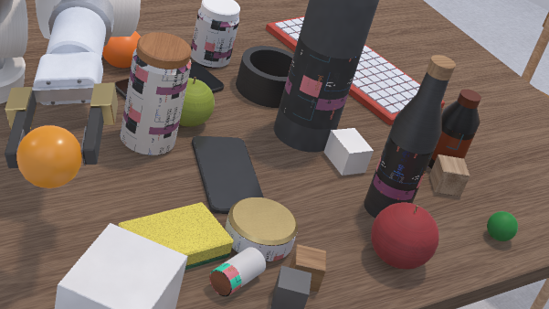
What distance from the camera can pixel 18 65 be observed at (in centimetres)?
121.1

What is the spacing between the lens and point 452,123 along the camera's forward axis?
1.257m

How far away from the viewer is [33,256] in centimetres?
98.2

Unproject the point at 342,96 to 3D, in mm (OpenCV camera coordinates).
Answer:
(92, -79, 1226)

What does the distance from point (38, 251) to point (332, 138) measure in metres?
0.451

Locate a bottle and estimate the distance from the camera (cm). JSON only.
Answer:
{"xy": [458, 126], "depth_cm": 125.5}

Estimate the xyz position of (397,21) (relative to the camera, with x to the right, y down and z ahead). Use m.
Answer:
(0.230, -0.248, 1.678)

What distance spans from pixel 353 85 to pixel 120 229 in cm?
59.7

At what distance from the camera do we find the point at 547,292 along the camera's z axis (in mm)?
2258

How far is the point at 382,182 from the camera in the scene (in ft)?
3.781

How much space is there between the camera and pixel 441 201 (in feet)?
4.084

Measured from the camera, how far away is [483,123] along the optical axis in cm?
144.4

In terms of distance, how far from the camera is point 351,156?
1.223m

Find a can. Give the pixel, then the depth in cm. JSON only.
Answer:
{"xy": [262, 228], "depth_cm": 105.6}

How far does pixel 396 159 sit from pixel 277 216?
170mm

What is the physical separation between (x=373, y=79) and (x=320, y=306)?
1.718 ft

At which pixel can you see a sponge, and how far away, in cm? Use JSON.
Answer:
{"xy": [185, 233], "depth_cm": 102.9}

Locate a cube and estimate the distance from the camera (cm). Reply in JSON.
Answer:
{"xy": [311, 263], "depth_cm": 102.5}
